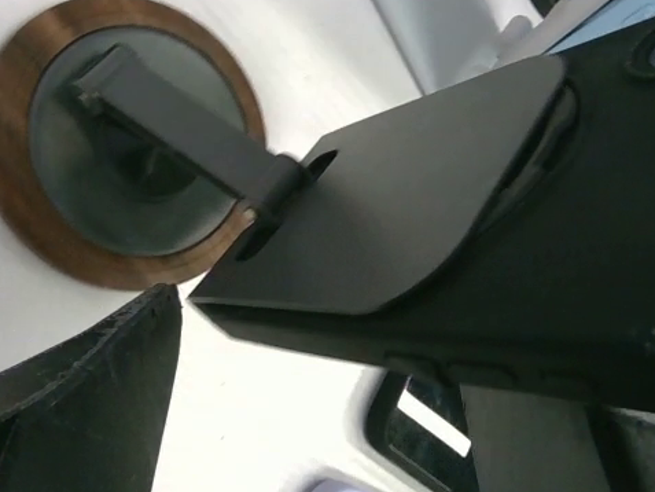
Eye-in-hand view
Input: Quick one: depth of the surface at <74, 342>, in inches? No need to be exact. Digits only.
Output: 4
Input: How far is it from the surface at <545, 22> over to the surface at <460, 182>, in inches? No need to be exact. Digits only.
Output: 6
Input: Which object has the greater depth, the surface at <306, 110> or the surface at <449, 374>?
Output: surface at <306, 110>
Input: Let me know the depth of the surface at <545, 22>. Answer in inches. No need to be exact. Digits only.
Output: 9
